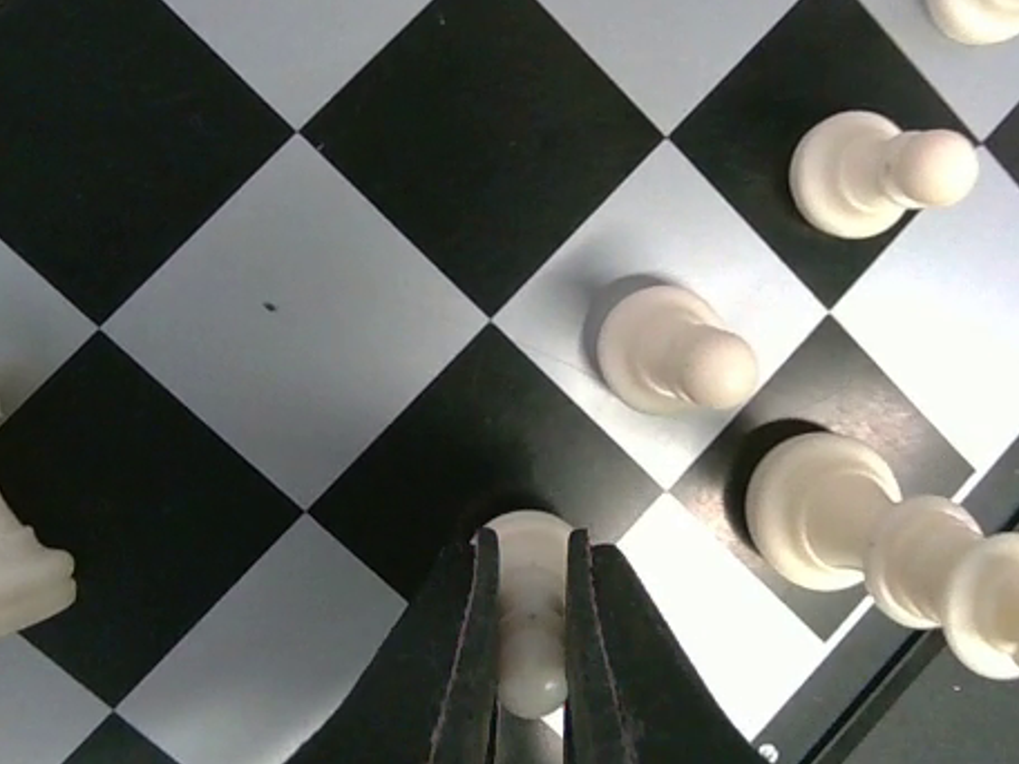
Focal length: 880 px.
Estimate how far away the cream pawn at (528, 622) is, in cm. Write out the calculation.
Actual size ≈ 2.3 cm
Edge pixels: (528, 510), (528, 718)
Apparent size = 718 - 510 = 208 px
Distance from the camera = focal length × actual size / apparent size = 880 × 2.3 / 208 = 9.7 cm
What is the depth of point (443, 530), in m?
0.106
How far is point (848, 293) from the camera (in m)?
0.114
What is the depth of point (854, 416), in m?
0.115
